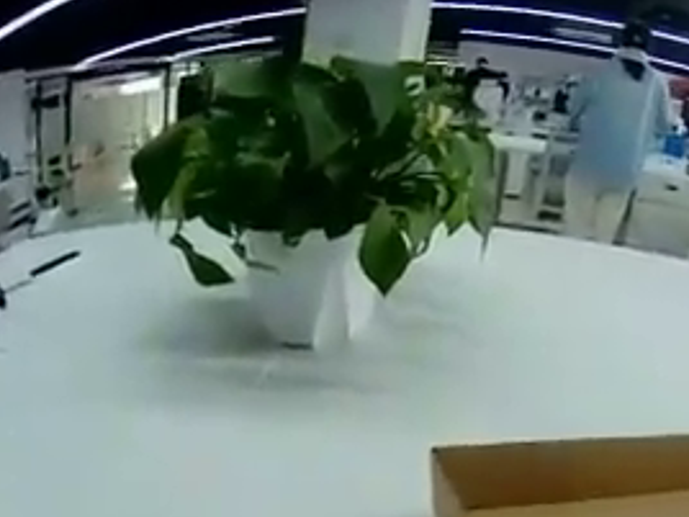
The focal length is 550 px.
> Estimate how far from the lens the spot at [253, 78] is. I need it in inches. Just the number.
19.4
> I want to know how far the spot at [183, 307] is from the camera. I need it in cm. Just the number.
70.9
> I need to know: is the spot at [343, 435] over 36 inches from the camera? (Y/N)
N
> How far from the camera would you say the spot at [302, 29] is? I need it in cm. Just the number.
568.4
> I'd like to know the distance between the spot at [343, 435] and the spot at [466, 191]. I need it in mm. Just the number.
255
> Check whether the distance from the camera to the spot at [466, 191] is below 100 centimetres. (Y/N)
Y
